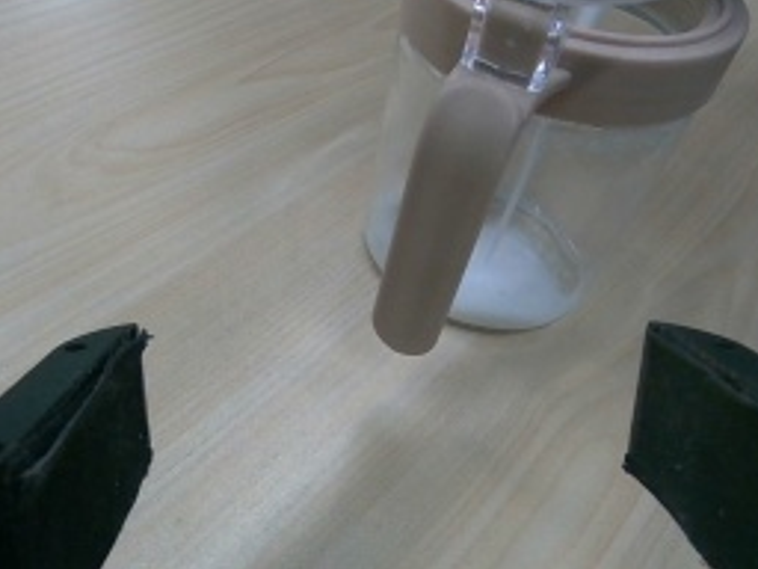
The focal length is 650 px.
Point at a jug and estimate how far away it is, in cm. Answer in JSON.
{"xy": [564, 51], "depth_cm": 12.7}
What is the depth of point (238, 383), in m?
0.178
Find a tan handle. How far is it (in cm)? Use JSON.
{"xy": [472, 125], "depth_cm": 11.9}
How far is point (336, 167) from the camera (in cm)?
24.5
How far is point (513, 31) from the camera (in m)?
0.117
